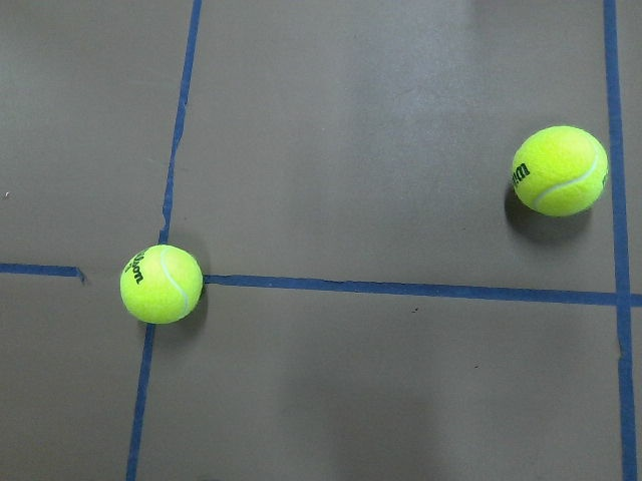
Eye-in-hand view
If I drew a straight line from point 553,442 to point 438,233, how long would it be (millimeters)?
approximately 184 millimeters
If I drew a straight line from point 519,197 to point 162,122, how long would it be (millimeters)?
approximately 354 millimeters
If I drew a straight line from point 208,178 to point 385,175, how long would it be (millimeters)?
approximately 174 millimeters
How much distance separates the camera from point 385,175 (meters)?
approximately 0.421 meters
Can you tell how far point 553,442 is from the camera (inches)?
approximately 14.0 inches
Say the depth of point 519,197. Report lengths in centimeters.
approximately 39.3 centimeters
